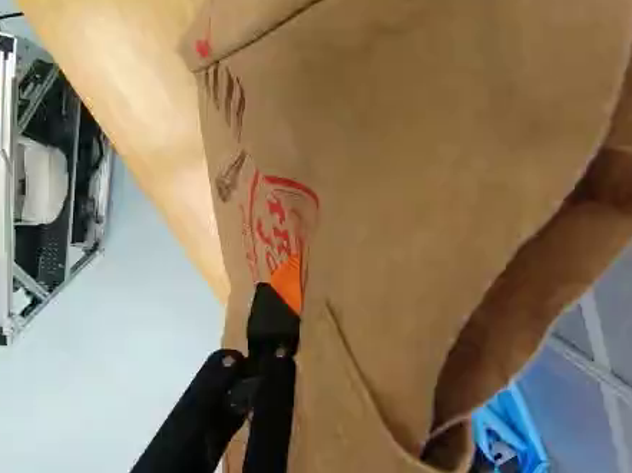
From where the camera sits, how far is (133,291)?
119.1 cm

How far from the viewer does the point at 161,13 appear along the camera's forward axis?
0.40m

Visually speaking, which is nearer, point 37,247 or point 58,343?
point 37,247

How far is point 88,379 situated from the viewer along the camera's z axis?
1.25 m

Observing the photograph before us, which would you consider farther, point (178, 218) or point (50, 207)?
point (50, 207)

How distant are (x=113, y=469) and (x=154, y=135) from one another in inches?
61.11

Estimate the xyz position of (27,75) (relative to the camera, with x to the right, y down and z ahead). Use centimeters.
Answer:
(-51.8, -29.0, 56.9)

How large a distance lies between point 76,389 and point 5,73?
1182 mm

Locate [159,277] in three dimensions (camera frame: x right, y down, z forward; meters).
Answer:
(-0.550, 0.142, 1.195)

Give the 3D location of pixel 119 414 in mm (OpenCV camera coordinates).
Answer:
(-755, 683, 1323)

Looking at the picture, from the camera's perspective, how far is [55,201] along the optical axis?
0.70 meters

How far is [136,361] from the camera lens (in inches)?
50.11

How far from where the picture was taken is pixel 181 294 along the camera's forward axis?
1233mm

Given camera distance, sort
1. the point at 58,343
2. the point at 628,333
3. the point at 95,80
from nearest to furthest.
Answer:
the point at 95,80, the point at 628,333, the point at 58,343

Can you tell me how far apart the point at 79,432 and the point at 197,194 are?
138.9cm

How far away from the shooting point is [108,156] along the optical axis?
0.99m

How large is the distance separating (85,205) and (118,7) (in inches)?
31.15

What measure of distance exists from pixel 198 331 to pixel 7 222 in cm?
83.1

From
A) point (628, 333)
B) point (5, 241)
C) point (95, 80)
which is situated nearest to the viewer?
point (95, 80)

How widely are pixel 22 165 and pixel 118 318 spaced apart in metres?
0.73

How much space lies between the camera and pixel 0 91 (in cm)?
49.7

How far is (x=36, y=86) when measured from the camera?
0.58 metres
